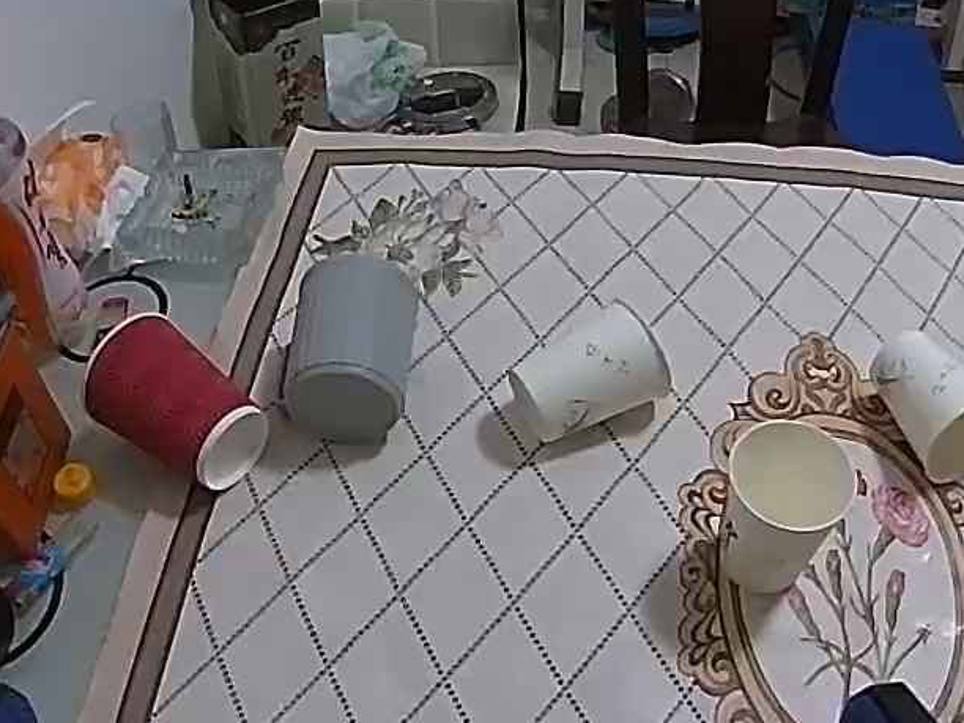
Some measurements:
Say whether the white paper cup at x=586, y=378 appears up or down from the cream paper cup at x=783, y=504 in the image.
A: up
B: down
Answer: A
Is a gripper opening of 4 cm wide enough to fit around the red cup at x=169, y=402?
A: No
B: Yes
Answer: A
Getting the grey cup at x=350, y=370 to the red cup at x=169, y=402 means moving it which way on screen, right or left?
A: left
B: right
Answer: A
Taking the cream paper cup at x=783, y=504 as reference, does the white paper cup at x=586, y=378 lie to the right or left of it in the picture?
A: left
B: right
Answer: A
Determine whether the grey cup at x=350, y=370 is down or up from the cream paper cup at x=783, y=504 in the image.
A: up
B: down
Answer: A
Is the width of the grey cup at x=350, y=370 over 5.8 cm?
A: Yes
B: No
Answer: A
